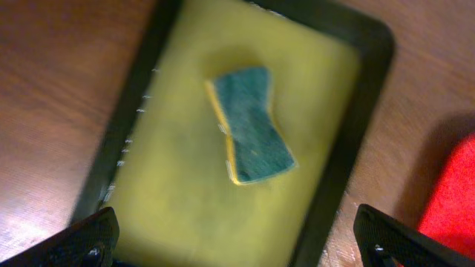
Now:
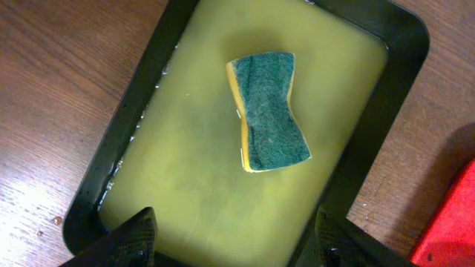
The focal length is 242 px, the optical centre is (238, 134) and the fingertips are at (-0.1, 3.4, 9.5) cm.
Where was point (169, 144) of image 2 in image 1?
[157, 165]
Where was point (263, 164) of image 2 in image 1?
[250, 176]
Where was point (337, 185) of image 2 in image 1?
[326, 189]
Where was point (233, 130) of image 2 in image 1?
[218, 144]
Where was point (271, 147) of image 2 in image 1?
[256, 159]
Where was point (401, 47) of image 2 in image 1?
[371, 51]
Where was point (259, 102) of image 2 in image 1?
[241, 117]
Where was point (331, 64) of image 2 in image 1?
[308, 72]
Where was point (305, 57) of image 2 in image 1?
[282, 68]
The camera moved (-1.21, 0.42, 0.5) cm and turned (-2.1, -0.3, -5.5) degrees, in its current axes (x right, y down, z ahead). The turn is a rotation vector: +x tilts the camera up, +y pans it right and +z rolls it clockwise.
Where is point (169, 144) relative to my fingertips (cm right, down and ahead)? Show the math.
Same point in image 1: (157, 165)
Lens distortion: small, but the parallax is too slight for a reliable depth
Estimated depth: about 21.0 cm
Right of the camera = (x - centre x) * depth / focal length = (169 - 238) * 21.0 / 242 = -6.0 cm
Down from the camera = (y - centre y) * depth / focal length = (144 - 134) * 21.0 / 242 = 0.9 cm
Offset = (right, down, depth) - fingertips = (-6.0, 0.9, 21.0) - (-0.1, 3.4, 9.5) = (-5.9, -2.5, 11.5) cm
If I closed now, would that point be between the fingertips? no
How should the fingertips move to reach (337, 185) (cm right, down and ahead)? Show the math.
Same point in image 1: (326, 189)
Lens distortion: small
With the camera's turn undone = (326, 189) rotated by (2.1, 0.3, 5.5) degrees = (321, 188)
Disparity in x = 321 - 337 = -16 px
Pixels from centre = 321 - 238 = 83 px
Depth = (focal length * move right - pixels from centre * move ahead) / disparity = (242 * (-1.21) - 83 * 0.5) / (-16) = (-292.82 - 41.5) / (-16) = -334.32 / (-16) = 20.9 cm
Right of the camera = (x - centre x) * depth / focal length = (337 - 238) * 20.9 / 242 = 8.5 cm
Down from the camera = (y - centre y) * depth / focal length = (185 - 134) * 20.9 / 242 = 4.4 cm
Offset = (right, down, depth) - fingertips = (8.5, 4.4, 20.9) - (-0.1, 3.4, 9.5) = (8.6, 1.0, 11.4) cm
If I closed now, would that point be between the fingertips? no
